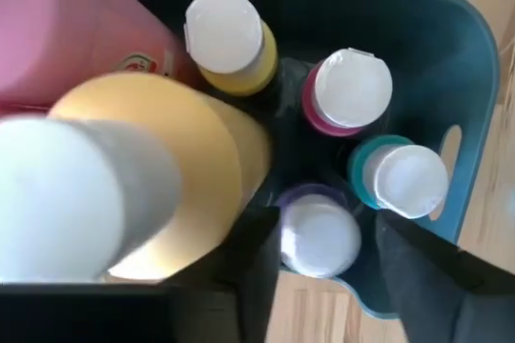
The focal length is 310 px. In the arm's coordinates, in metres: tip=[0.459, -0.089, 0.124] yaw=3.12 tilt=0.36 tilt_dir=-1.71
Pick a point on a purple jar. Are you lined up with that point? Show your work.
Purple jar: at (319, 233)
Spot straight below the gripper: (330, 227)
Gap right in the picture ≈ -0.004 m
Gap up in the picture ≈ -0.002 m
Picture right, in the arm's axes = (cos(yaw), sin(yaw)) = (cos(3.12), sin(3.12)) = (-1.000, 0.022)
Picture up, in the arm's axes = (-sin(yaw), cos(yaw)) = (-0.022, -1.000)
Move = gap right × picture right + gap up × picture up = -0.004 × (-1.000, 0.022) + (-0.002) × (-0.022, -1.000) = (0.004, 0.002) m
Target = tip + move = (0.459, -0.089) + (0.004, 0.002) = (0.463, -0.087) m
Distance to move = √(0.004² + 0.002²) = 0.004 m
Lined up (within 0.02 m)? 0.004 < 0.02, so yes
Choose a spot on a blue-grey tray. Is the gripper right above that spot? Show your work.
Blue-grey tray: at (477, 105)
Spot straight below the gripper: (330, 227)
Gap right in the picture ≈ 0.067 m
Gap up in the picture ≈ 0.049 m
Picture right, in the arm's axes = (cos(yaw), sin(yaw)) = (cos(3.12), sin(3.12)) = (-1.000, 0.022)
Picture up, in the arm's axes = (-sin(yaw), cos(yaw)) = (-0.022, -1.000)
Move = gap right × picture right + gap up × picture up = 0.067 × (-1.000, 0.022) + 0.049 × (-0.022, -1.000) = (-0.068, -0.048) m
Target = tip + move = (0.459, -0.089) + (-0.068, -0.048) = (0.391, -0.137) m
Distance to move = √((-0.068)² + (-0.048)²) = 0.083 m
Lined up (within 0.02 m)? 0.083 ≥ 0.02, so no
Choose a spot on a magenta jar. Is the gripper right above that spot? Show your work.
Magenta jar: at (350, 88)
Spot straight below the gripper: (330, 227)
Gap right in the picture ≈ 0.007 m
Gap up in the picture ≈ 0.049 m
Picture right, in the arm's axes = (cos(yaw), sin(yaw)) = (cos(3.12), sin(3.12)) = (-1.000, 0.022)
Picture up, in the arm's axes = (-sin(yaw), cos(yaw)) = (-0.022, -1.000)
Move = gap right × picture right + gap up × picture up = 0.007 × (-1.000, 0.022) + 0.049 × (-0.022, -1.000) = (-0.008, -0.049) m
Target = tip + move = (0.459, -0.089) + (-0.008, -0.049) = (0.451, -0.138) m
Distance to move = √((-0.008)² + (-0.049)²) = 0.050 m
Lined up (within 0.02 m)? 0.050 ≥ 0.02, so no
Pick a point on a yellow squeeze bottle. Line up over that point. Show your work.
Yellow squeeze bottle: at (138, 163)
Spot straight below the gripper: (330, 227)
Gap right in the picture ≈ -0.039 m
Gap up in the picture ≈ 0.021 m
Picture right, in the arm's axes = (cos(yaw), sin(yaw)) = (cos(3.12), sin(3.12)) = (-1.000, 0.022)
Picture up, in the arm's axes = (-sin(yaw), cos(yaw)) = (-0.022, -1.000)
Move = gap right × picture right + gap up × picture up = -0.039 × (-1.000, 0.022) + 0.021 × (-0.022, -1.000) = (0.039, -0.022) m
Target = tip + move = (0.459, -0.089) + (0.039, -0.022) = (0.498, -0.111) m
Distance to move = √(0.039² + (-0.022)²) = 0.045 m
Lined up before the move (within 0.02 m)? 0.045 ≥ 0.02, so no
